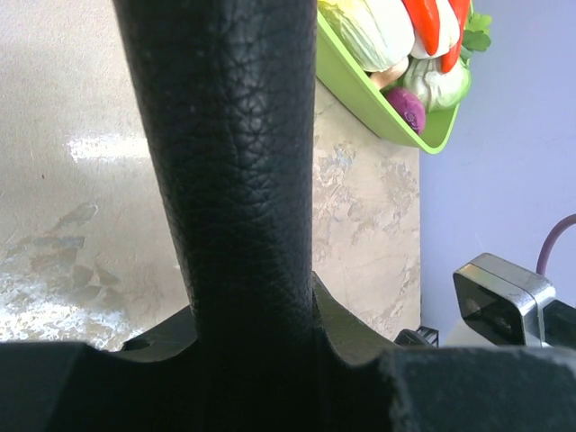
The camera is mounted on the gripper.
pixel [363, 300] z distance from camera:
54.5 centimetres.
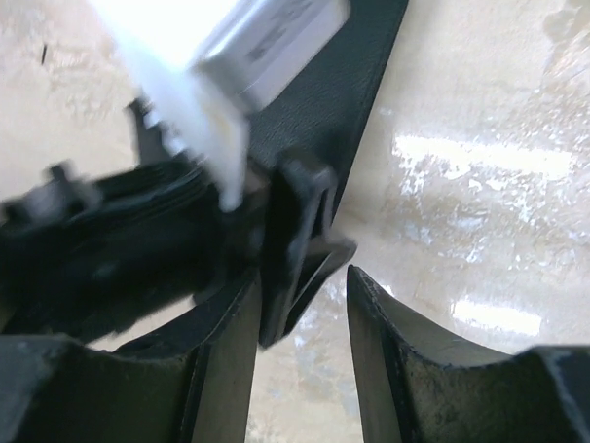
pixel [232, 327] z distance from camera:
9.1 centimetres.
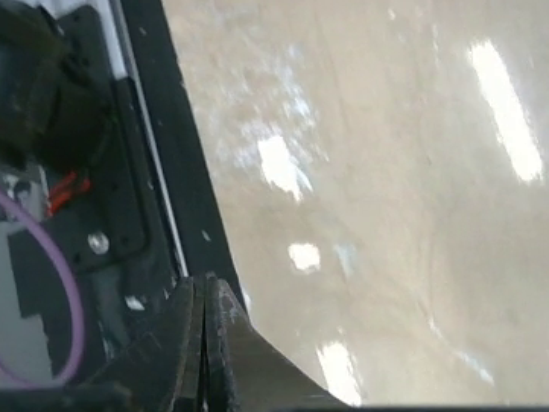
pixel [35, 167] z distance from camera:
42.7 centimetres.
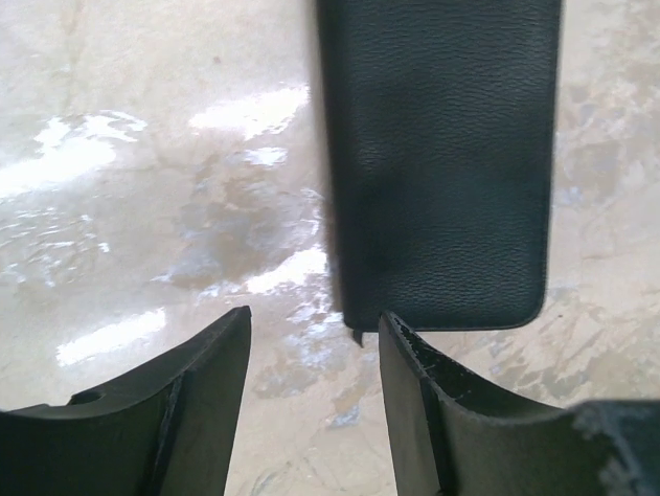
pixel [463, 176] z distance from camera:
20.3 centimetres.
